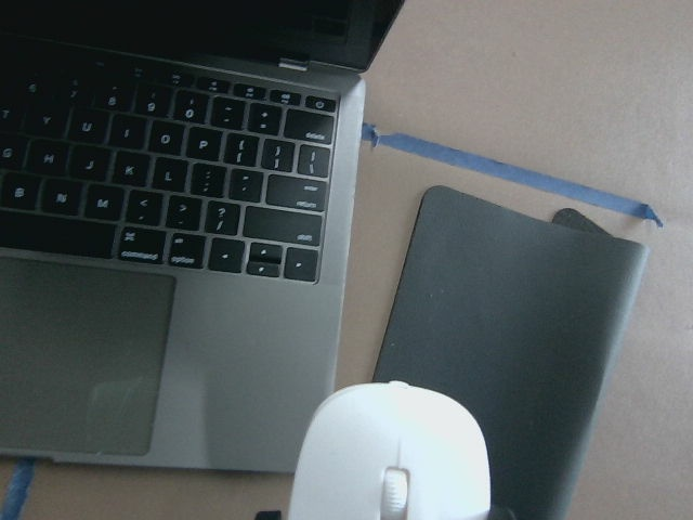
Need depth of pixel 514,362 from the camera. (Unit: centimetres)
28.2 centimetres
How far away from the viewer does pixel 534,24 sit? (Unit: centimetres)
31.9 centimetres
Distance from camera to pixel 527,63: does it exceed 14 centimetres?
yes
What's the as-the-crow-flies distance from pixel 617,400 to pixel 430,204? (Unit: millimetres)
162 millimetres
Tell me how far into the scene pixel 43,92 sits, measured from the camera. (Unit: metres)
0.251 metres
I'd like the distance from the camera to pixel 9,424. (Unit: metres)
0.230 metres
